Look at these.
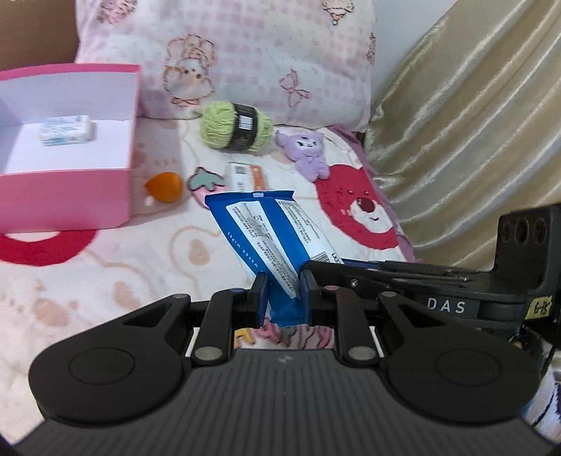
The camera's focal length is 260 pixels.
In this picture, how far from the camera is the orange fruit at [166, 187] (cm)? roughly 30.8 centimetres
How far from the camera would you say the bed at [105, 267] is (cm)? roughly 24.2 centimetres
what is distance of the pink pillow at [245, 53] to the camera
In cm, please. roughly 40.0 centimetres
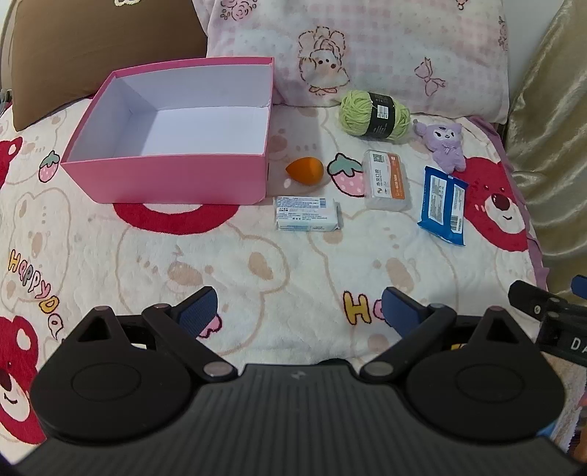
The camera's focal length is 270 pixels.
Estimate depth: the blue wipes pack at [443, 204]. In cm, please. roughly 38.6 centimetres
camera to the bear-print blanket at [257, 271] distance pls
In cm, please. roughly 33.4 centimetres
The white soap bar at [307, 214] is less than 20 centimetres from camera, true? no
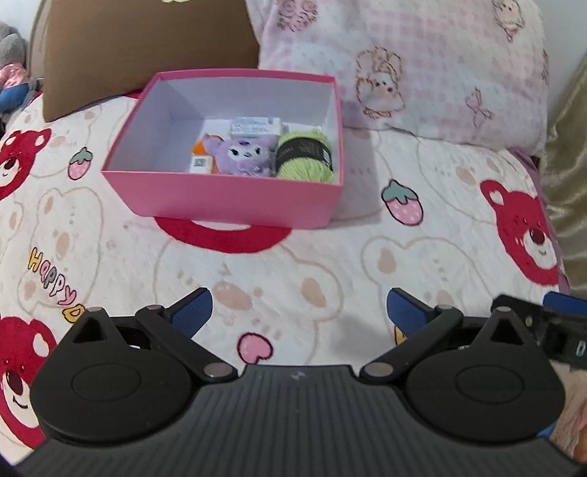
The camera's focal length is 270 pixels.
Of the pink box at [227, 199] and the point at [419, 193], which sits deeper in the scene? the point at [419, 193]
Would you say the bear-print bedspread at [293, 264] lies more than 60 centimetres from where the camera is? no
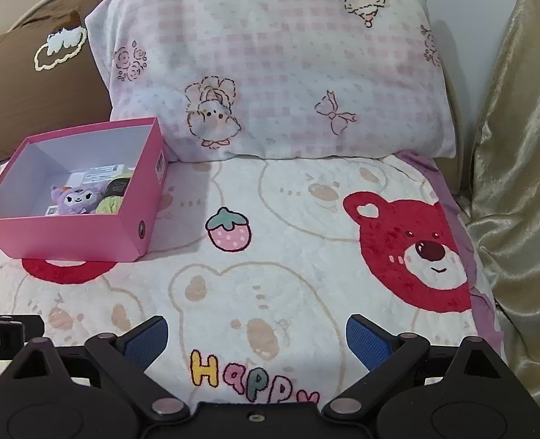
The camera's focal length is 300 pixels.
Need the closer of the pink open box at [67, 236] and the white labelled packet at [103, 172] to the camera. the pink open box
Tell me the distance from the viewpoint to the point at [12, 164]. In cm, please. roughly 38.9 centimetres
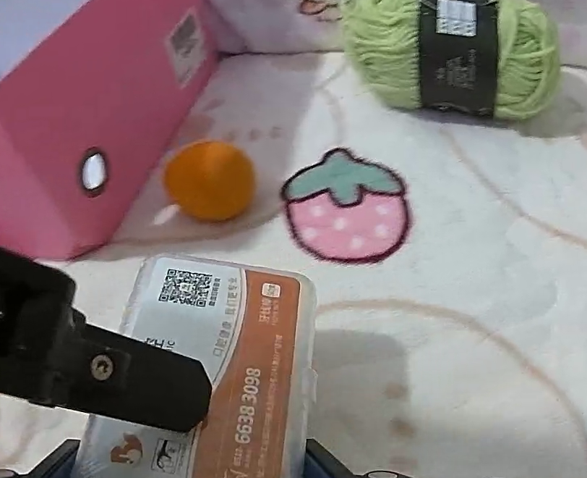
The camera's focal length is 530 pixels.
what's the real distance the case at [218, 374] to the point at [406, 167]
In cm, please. roughly 17.5 centimetres
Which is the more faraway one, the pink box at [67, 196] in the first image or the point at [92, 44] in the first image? the point at [92, 44] in the first image
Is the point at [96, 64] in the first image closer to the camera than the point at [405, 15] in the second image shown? yes
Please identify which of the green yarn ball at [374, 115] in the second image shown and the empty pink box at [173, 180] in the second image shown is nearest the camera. the empty pink box
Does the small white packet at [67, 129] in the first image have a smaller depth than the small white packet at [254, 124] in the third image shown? yes
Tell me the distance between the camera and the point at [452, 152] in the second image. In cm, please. roughly 41.4 centimetres
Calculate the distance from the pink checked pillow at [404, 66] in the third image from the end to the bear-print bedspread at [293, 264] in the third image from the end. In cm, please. roughly 38.0 centimetres
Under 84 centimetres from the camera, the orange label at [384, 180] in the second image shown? yes
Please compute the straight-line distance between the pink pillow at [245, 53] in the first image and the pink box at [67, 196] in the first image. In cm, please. roughly 37.3 centimetres
